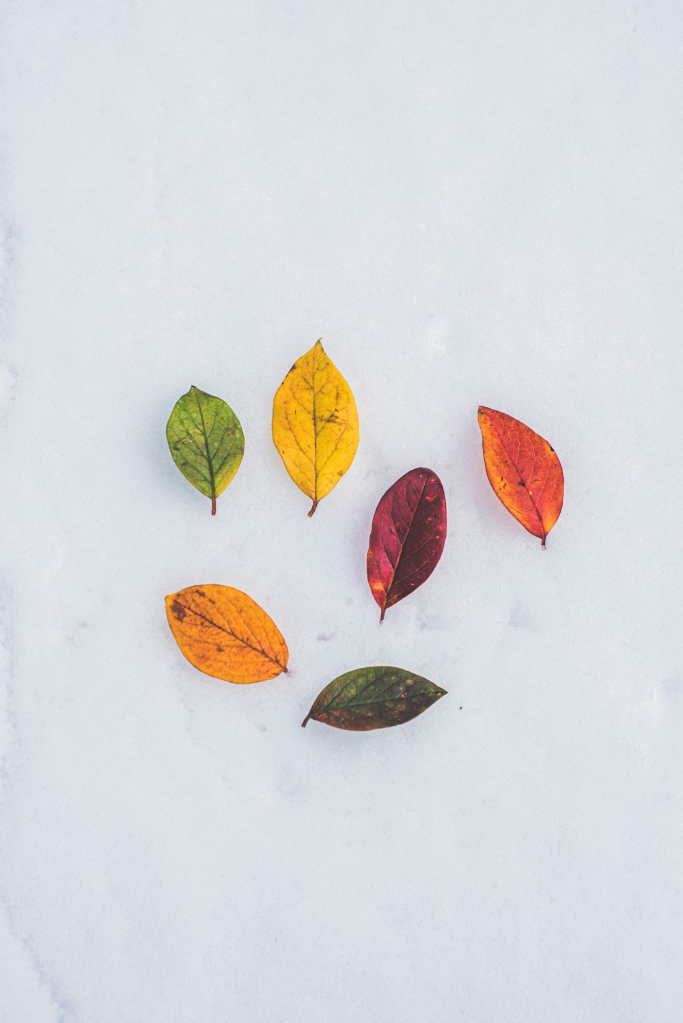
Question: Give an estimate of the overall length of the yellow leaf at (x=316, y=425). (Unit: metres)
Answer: 0.052 metres or so.

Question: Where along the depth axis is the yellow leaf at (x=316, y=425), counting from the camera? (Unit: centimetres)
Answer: About 39.7 centimetres.

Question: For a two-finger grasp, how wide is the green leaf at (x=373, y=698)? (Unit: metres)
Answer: Looks like 0.018 metres.

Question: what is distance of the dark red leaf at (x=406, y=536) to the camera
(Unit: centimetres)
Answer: Depth: 39.3 centimetres.

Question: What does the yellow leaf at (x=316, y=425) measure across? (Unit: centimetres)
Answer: 2.6 centimetres or so.

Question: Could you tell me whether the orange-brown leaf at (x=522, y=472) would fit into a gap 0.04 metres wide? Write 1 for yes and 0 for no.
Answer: 1

